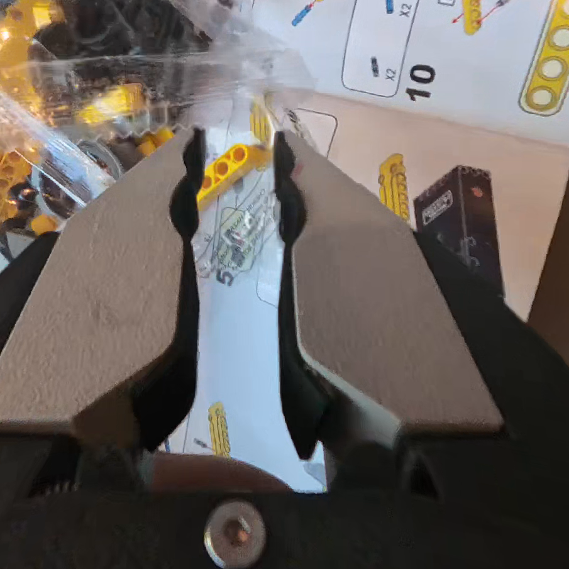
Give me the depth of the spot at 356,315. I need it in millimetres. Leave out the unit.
82

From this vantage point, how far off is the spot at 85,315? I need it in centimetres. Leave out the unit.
7.8

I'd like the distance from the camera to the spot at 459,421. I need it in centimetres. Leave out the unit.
7.1

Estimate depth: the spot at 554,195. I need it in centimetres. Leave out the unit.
13.8

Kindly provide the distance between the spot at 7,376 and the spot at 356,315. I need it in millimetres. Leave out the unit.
51

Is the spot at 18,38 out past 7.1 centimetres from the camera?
Yes.

